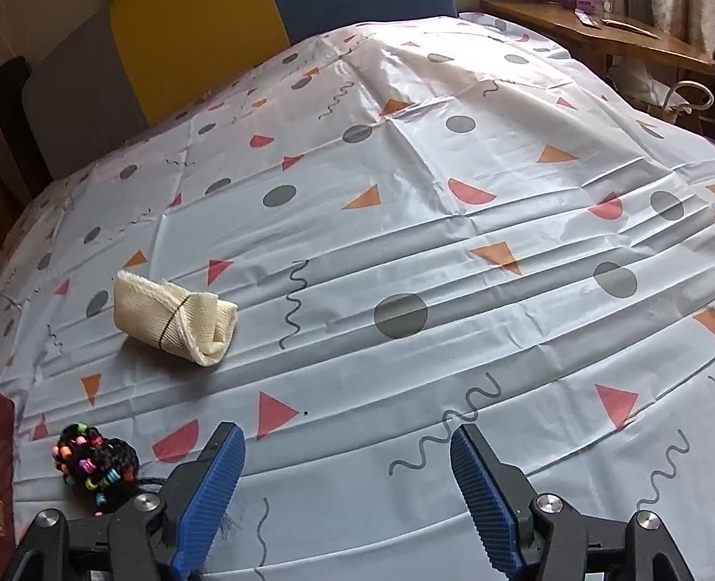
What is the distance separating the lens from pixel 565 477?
0.436ft

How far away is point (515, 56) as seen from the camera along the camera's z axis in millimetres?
359

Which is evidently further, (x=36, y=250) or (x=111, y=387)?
(x=36, y=250)

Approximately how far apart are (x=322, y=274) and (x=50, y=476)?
0.259 m

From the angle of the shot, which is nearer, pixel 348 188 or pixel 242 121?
pixel 348 188

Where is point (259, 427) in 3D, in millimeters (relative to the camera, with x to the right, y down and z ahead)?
(-52, 72, 182)

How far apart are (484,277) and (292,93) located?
0.362m

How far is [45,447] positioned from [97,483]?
119mm

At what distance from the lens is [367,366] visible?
191 mm

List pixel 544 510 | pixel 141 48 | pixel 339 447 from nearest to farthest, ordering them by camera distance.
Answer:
1. pixel 544 510
2. pixel 339 447
3. pixel 141 48

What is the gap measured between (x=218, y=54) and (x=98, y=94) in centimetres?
32.2

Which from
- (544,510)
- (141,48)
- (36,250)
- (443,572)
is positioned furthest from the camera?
(141,48)

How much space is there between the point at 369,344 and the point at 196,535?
144 mm

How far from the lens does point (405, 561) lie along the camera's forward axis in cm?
12.6

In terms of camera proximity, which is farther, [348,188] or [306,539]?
[348,188]

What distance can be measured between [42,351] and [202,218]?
0.217m

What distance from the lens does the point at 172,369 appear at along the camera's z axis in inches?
8.54

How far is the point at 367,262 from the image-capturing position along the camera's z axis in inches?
9.28

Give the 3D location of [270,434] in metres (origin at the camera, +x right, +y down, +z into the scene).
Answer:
(-0.045, 0.074, 0.178)

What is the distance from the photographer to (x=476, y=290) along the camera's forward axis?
0.673 feet

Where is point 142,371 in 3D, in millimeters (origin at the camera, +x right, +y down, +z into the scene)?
(-151, 53, 222)

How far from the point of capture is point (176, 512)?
0.207 ft

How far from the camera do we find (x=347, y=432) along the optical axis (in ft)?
0.561
